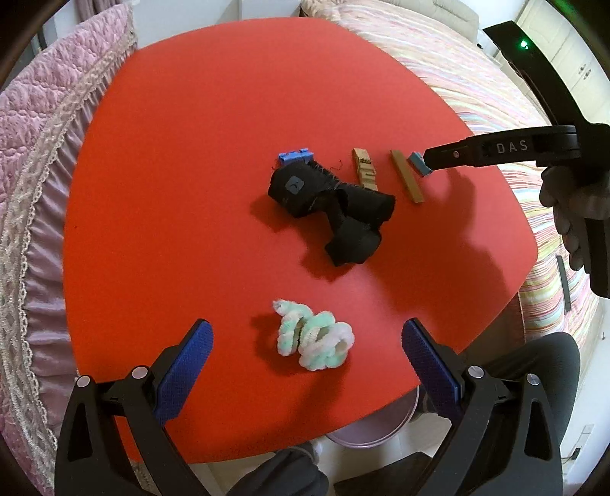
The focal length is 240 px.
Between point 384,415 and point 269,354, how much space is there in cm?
45.4

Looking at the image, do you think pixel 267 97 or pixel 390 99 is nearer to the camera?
pixel 267 97

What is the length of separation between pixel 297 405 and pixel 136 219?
0.180m

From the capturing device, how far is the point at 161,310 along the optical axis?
132 mm

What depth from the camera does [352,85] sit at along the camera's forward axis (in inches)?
9.39

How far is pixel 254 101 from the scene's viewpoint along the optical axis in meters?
0.204

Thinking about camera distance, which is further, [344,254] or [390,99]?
[390,99]

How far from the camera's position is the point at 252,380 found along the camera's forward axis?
0.417 feet

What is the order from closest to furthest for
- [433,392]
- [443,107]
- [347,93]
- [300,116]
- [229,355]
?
[433,392], [229,355], [300,116], [347,93], [443,107]

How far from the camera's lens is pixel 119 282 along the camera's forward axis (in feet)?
0.432

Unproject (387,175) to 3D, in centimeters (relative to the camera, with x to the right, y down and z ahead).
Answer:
(7.1, -7.4, 19.1)

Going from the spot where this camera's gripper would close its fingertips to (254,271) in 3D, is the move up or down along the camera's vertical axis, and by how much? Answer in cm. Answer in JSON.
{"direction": "up", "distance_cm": 2.7}

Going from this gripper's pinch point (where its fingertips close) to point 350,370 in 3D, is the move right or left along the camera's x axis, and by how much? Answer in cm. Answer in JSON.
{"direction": "right", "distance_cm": 2.8}

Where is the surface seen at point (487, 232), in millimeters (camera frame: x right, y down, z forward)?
(188, -27, 191)

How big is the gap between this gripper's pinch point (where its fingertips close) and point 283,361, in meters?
0.031

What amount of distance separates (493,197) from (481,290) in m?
0.133

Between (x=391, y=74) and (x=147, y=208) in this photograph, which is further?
(x=391, y=74)

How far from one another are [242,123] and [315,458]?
616mm

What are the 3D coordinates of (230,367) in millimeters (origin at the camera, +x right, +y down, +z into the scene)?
(-47, 67, 127)

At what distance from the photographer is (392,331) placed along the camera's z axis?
0.148 metres

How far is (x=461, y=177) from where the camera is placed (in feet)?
0.689

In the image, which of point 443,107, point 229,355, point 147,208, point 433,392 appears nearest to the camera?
point 433,392

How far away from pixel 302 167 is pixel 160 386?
0.455 feet

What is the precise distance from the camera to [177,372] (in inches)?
2.91

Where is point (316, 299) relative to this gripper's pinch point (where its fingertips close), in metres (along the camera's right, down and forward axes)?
(0.006, -0.009, 0.018)

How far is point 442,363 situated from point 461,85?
0.818 metres

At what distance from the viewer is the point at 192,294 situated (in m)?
0.138
